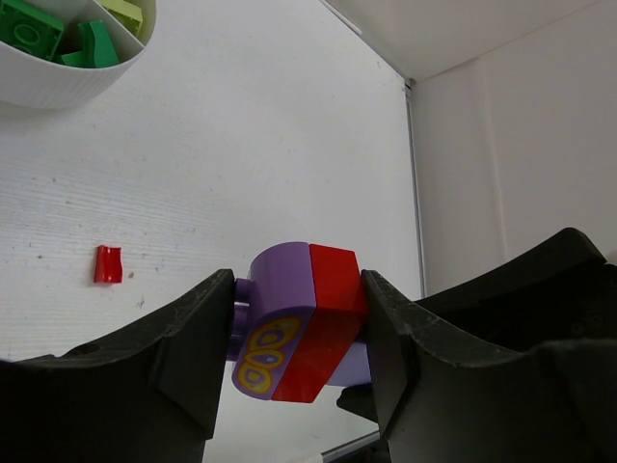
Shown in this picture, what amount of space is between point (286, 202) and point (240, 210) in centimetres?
8.0

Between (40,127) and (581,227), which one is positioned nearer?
(40,127)

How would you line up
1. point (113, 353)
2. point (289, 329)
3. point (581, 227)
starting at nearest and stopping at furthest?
point (113, 353), point (289, 329), point (581, 227)

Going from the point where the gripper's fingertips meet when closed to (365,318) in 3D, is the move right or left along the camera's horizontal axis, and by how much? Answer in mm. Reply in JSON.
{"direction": "right", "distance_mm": 24}

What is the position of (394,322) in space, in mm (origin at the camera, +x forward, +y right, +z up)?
(91, 20, -21)

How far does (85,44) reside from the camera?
26.0cm

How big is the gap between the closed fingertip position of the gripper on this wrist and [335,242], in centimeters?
41.8

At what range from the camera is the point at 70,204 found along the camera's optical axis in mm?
308

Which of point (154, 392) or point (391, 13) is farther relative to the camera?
point (391, 13)

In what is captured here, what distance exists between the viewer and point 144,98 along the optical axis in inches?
14.60

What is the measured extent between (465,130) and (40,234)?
2.641 ft

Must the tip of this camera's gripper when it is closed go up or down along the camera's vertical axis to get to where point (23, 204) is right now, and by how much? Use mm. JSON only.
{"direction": "up", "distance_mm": 41}

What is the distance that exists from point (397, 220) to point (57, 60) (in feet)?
1.904

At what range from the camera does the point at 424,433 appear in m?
0.071

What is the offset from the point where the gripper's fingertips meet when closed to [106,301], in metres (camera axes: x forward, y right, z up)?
(0.168, -0.168, -0.039)

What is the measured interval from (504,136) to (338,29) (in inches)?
15.62

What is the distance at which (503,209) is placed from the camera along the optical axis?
0.745 metres

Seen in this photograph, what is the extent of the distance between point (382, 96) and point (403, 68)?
17.3cm

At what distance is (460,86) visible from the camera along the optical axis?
2.802 feet

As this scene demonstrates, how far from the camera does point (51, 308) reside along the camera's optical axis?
0.288 meters

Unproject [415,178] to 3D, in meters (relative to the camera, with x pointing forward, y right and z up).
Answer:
(0.818, 0.227, 0.126)

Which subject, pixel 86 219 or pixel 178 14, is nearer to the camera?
pixel 86 219

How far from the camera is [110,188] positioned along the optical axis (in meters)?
0.334

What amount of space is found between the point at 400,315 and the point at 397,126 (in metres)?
0.754

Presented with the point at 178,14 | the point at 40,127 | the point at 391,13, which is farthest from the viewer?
the point at 391,13

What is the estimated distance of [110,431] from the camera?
6.2 cm

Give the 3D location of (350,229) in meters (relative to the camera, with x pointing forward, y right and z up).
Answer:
(0.599, 0.062, 0.012)
